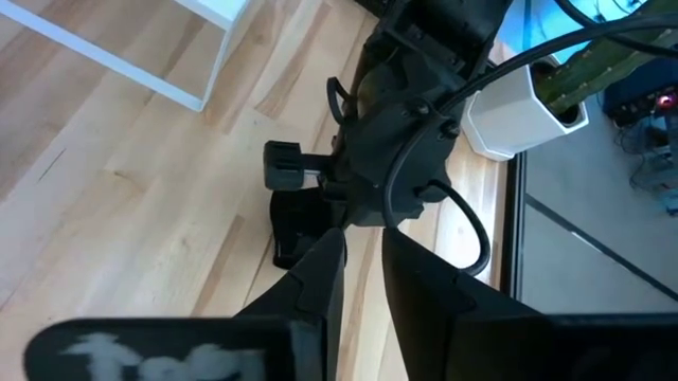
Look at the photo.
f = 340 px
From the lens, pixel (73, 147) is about 31.7 cm away.
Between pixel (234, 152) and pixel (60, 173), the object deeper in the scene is pixel (234, 152).
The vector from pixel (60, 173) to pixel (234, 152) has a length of 15.8 cm.
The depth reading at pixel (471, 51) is 23.7 cm.
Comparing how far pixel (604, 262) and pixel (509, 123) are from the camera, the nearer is pixel (509, 123).
